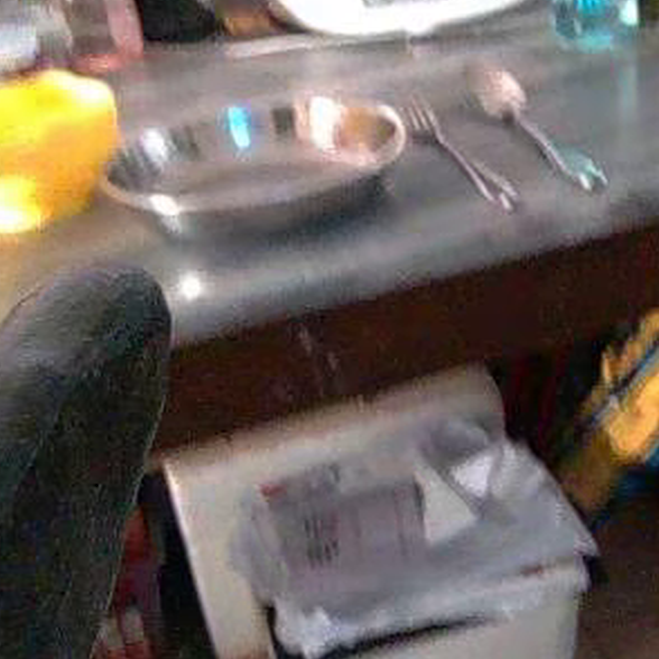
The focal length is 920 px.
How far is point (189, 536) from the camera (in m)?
0.982
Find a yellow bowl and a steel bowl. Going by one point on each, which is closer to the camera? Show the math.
Yellow bowl: pixel (14, 155), depth ~ 44.5 cm
Steel bowl: pixel (272, 166), depth ~ 52.1 cm
Depths: 44.5 < 52.1
Closer: yellow bowl
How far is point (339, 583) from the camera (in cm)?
85.0
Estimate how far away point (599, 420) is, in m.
1.006
